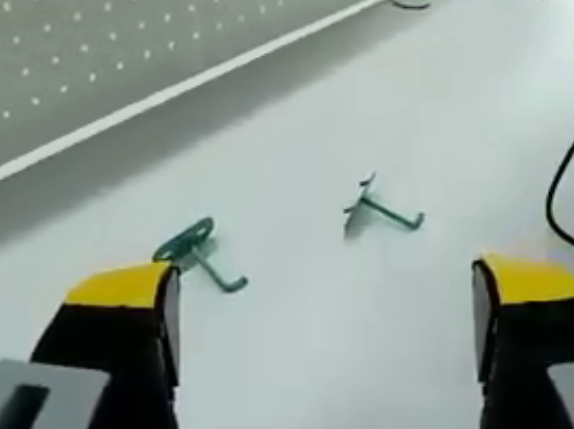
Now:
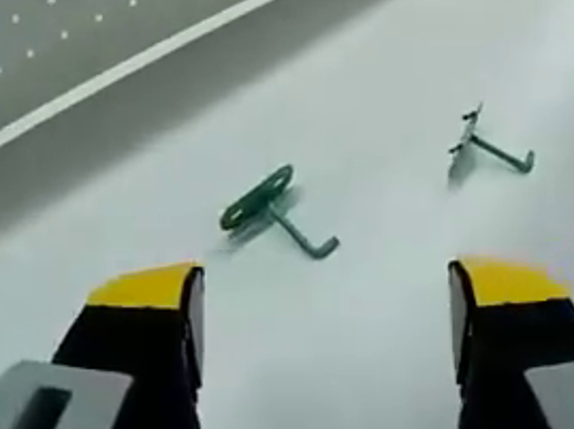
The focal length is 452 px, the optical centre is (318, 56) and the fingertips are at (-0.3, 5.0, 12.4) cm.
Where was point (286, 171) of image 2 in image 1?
[207, 222]
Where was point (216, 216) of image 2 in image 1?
[151, 254]
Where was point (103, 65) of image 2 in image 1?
[64, 129]
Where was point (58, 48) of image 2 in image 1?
[29, 112]
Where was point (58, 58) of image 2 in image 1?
[28, 121]
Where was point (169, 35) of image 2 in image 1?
[120, 107]
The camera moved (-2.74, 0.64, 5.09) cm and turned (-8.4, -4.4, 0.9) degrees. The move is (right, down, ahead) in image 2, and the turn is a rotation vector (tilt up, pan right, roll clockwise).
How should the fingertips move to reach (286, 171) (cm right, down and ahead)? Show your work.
Match in image 1: (207, 222)
Lens distortion: too large to triangulate
Depth ~ 20.5 cm
Right of the camera ~ -1.5 cm
Down from the camera ~ 5.4 cm
From the fingertips = (right, down, depth) - fingertips = (-1.5, 5.4, 20.5) - (-0.3, 5.0, 12.4) = (-1.2, 0.4, 8.1) cm
Between the fingers? no
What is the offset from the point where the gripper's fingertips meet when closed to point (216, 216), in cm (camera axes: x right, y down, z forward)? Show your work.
Match in image 1: (151, 254)
Lens distortion: too large to triangulate
Depth ~ 20.6 cm
Right of the camera ~ -4.9 cm
Down from the camera ~ 7.8 cm
From the fingertips = (right, down, depth) - fingertips = (-4.9, 7.8, 20.6) - (-0.3, 5.0, 12.4) = (-4.6, 2.8, 8.2) cm
Between the fingers? no
